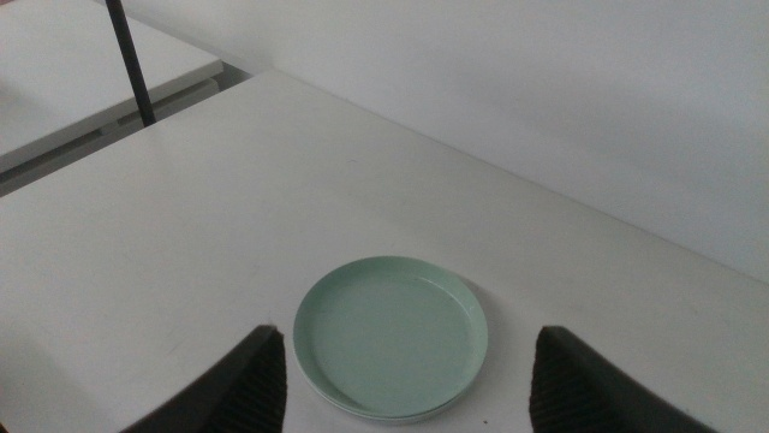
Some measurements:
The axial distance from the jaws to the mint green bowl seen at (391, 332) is 37 cm.
